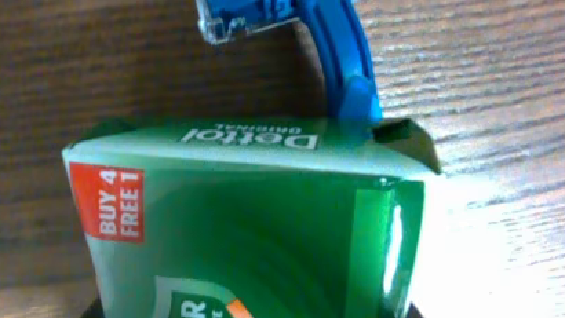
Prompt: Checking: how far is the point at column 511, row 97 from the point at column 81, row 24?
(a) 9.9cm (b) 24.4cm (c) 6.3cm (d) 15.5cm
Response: (a)

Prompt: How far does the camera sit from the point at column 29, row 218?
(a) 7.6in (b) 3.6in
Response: (b)

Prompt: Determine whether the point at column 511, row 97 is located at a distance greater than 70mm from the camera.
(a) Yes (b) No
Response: (a)

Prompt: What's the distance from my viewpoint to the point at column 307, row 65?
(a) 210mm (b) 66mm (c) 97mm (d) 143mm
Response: (c)

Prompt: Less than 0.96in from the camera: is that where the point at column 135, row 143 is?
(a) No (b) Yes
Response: (a)

